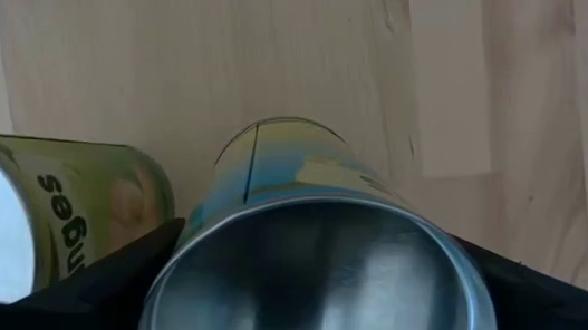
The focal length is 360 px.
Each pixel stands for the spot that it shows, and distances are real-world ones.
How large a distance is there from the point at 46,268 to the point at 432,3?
238 millimetres

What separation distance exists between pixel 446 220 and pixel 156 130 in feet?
0.586

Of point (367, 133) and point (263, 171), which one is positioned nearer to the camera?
point (263, 171)

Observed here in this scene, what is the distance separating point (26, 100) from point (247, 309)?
0.183 metres

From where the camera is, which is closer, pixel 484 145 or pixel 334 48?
pixel 334 48

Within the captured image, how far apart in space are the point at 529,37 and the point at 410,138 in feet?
0.302

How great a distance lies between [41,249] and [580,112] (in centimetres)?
27.8

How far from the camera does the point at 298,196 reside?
0.071 m

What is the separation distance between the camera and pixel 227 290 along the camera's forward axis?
91 mm

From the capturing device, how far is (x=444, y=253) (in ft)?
0.288

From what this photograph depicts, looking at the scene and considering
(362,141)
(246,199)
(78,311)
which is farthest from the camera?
(362,141)

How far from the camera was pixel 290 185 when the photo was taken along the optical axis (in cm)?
7.8

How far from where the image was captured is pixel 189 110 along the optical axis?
0.618 feet

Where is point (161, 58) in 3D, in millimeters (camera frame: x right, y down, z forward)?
(-71, -56, 189)

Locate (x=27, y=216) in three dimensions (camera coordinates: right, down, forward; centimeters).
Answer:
(-7.1, 1.4, 9.0)

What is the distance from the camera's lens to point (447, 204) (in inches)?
8.91

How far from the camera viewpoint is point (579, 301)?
6.5cm

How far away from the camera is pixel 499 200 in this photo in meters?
0.226

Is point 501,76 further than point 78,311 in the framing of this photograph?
Yes

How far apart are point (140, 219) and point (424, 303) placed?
0.115m

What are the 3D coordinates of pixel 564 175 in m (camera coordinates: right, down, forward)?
(0.161, 0.007, 0.225)

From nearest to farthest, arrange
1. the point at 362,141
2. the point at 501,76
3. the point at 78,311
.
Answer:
the point at 78,311
the point at 362,141
the point at 501,76

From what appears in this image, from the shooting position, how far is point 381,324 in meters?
0.095
